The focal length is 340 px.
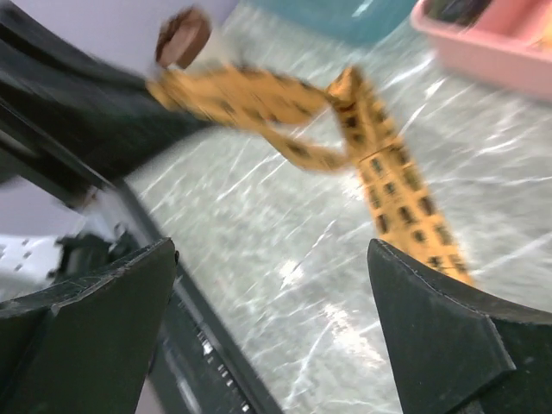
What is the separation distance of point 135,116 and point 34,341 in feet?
0.50

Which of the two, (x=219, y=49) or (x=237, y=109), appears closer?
(x=237, y=109)

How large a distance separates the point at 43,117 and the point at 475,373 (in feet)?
0.69

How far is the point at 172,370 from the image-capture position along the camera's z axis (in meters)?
0.50

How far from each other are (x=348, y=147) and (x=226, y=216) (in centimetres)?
21.8

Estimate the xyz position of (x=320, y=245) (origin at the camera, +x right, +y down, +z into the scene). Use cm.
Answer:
(4.9, 5.1, 43.5)

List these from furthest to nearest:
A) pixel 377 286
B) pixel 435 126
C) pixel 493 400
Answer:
pixel 435 126, pixel 377 286, pixel 493 400

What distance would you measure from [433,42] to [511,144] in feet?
0.46

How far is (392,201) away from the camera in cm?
39.5

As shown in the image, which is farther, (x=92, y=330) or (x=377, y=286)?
(x=377, y=286)

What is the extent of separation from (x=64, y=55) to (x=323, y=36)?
457 millimetres

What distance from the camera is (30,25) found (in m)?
0.17

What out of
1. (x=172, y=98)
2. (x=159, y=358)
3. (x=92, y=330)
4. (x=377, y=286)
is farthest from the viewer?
(x=159, y=358)

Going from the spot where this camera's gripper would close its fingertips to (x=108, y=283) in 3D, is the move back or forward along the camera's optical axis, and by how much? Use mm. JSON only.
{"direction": "back", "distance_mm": 55}

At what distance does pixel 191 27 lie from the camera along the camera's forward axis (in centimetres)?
56.1

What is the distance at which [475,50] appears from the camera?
1.105ft

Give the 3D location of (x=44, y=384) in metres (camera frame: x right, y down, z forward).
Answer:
(-0.050, 0.037, 0.070)

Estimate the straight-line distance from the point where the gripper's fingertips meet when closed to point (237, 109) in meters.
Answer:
0.10

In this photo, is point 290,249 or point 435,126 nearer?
point 435,126

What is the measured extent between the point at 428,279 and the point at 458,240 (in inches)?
11.45

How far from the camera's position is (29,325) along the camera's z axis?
0.07 metres

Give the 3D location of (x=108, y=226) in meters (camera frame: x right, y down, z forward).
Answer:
(-0.371, 0.045, 0.718)

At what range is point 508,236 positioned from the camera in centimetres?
32.7

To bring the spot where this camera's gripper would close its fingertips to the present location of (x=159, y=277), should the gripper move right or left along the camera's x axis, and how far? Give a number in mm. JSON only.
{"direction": "left", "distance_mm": 42}

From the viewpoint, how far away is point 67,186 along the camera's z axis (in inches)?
7.73

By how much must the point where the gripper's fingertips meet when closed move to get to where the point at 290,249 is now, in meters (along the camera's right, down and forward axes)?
(0.016, 0.041, 0.309)

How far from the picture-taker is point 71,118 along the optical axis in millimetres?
181
